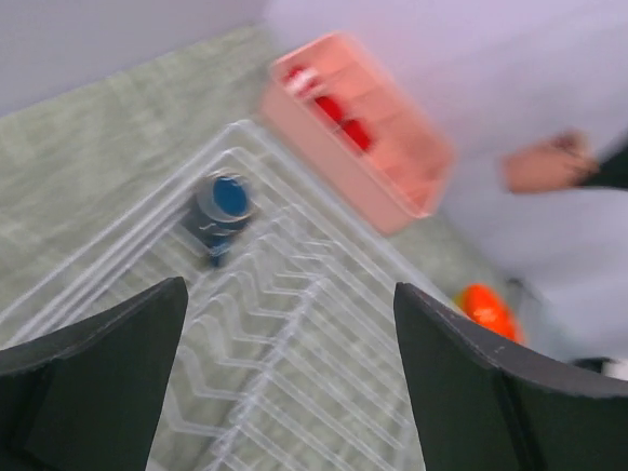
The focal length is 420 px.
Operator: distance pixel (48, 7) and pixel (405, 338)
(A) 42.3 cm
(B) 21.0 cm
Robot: A
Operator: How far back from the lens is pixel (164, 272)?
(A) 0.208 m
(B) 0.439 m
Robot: B
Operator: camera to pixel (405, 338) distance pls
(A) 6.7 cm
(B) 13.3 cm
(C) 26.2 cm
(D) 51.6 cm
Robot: B
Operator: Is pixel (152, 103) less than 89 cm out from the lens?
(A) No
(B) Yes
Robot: B
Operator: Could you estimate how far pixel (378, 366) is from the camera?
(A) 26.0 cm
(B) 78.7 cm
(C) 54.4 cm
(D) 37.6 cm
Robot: C
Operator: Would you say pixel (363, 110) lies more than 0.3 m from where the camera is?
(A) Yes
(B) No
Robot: A
